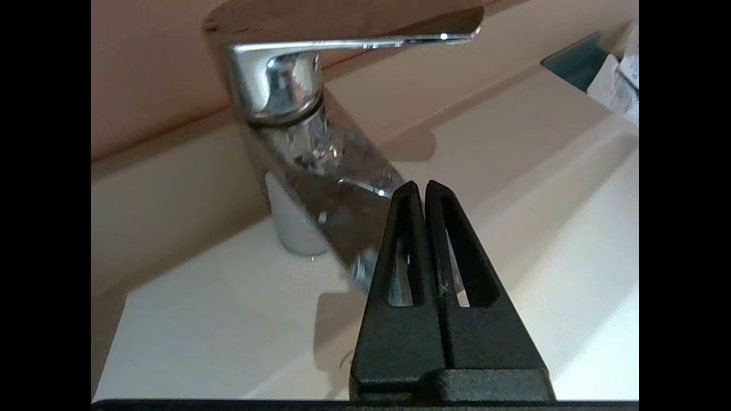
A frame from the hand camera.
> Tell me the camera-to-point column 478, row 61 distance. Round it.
Roughly 33 cm.
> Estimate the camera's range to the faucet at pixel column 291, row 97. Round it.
Roughly 17 cm.
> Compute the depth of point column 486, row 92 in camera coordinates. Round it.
Roughly 36 cm.
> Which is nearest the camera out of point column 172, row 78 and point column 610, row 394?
Point column 172, row 78.
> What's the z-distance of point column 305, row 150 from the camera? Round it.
Roughly 19 cm.
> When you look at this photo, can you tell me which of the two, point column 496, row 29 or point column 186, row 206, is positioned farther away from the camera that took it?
Point column 496, row 29.
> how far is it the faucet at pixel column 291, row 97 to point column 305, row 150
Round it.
Roughly 3 cm.
